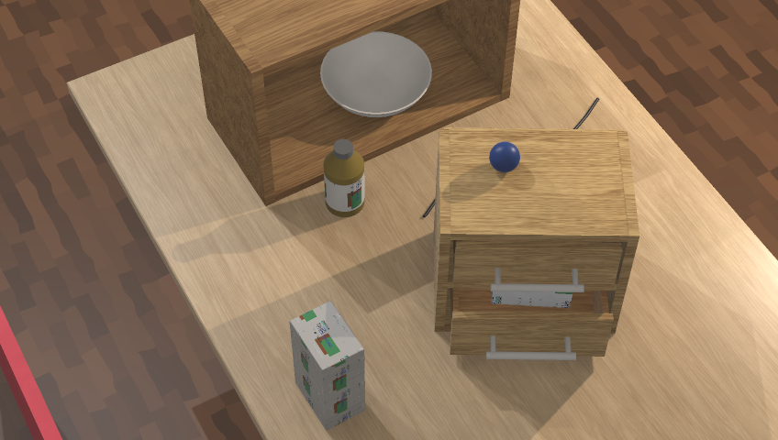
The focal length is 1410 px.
The distance from the camera to the bowl located at (376, 74) is 2.37 m.
The distance from the camera to the ball located at (505, 157) is 1.92 m.
The distance from the camera to the bottle located at (344, 180) is 2.14 m.
The distance from the camera to the box located at (328, 365) is 1.86 m.
The distance from the camera to pixel (426, 69) is 2.32 m.
